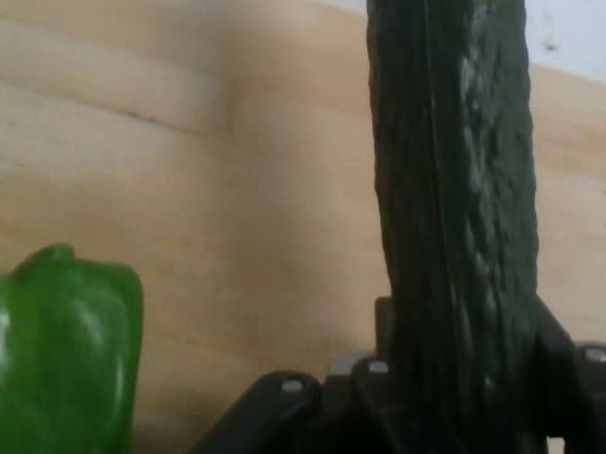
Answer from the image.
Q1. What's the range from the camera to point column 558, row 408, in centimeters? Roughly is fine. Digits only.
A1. 14

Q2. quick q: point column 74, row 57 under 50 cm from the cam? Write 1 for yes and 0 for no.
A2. 1

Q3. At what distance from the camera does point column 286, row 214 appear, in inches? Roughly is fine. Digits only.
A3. 10

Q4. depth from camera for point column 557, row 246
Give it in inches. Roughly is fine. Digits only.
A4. 11

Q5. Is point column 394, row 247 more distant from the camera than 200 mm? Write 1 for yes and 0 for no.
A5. 0

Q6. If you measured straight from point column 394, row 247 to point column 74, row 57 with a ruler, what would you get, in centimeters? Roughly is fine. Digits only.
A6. 16

